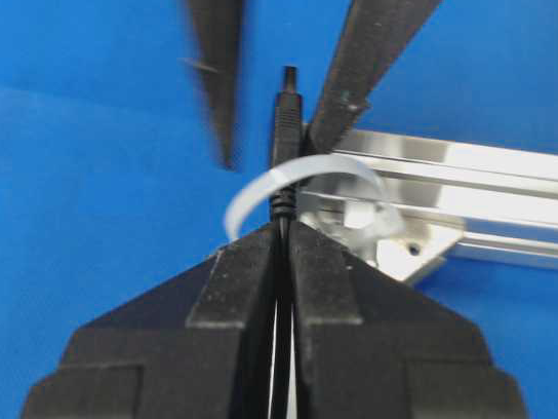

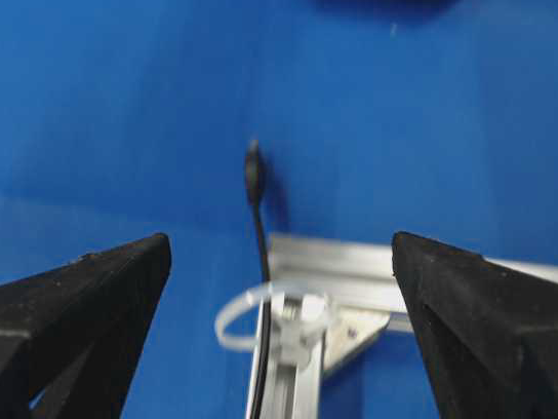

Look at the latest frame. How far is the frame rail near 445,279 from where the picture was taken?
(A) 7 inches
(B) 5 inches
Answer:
B
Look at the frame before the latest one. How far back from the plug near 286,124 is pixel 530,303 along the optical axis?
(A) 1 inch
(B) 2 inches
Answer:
B
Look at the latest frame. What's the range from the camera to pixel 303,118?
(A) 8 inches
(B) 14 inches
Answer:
B
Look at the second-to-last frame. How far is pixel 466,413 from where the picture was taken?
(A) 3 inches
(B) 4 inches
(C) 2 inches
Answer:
A
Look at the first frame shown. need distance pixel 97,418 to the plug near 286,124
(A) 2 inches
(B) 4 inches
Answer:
B
